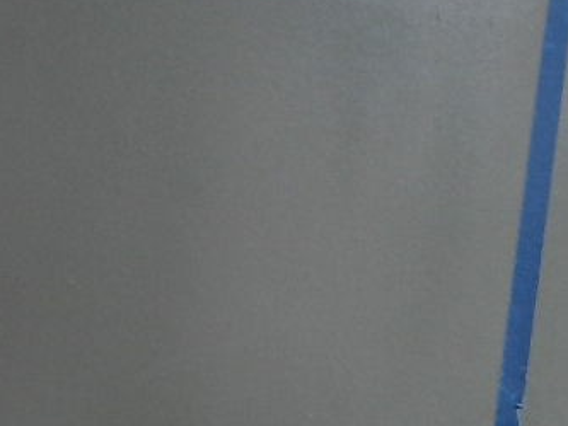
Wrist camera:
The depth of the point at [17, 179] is 30.8 cm.
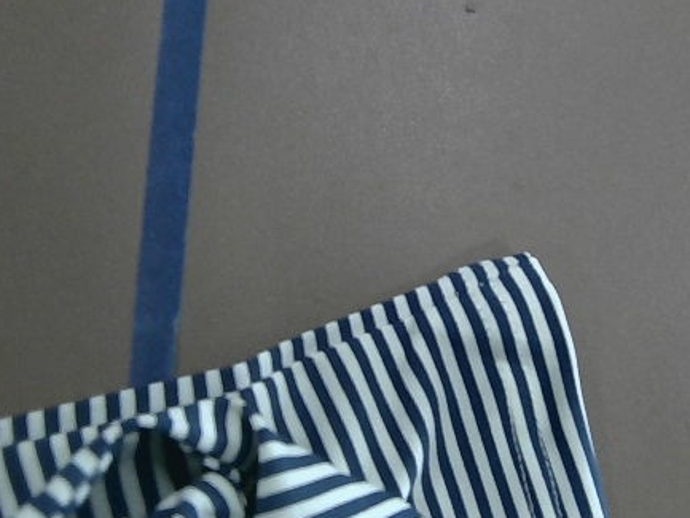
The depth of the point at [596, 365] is 19.8 cm.
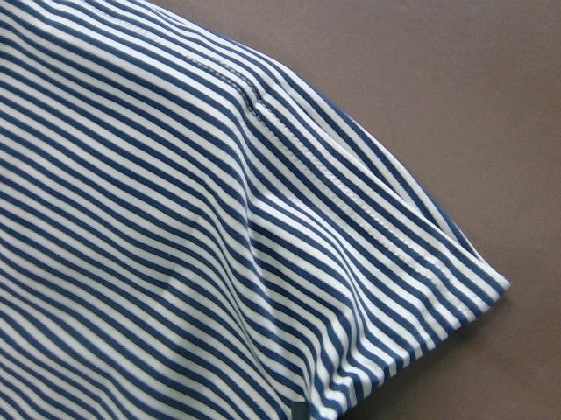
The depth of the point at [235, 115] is 17.2 cm.
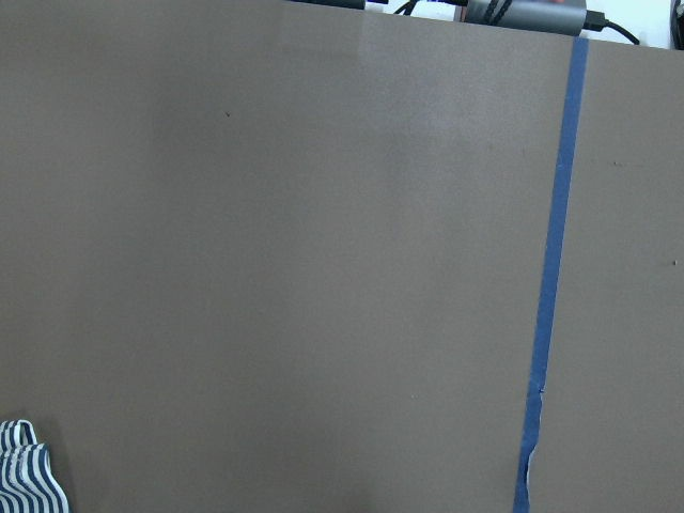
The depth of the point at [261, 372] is 30.9 cm.
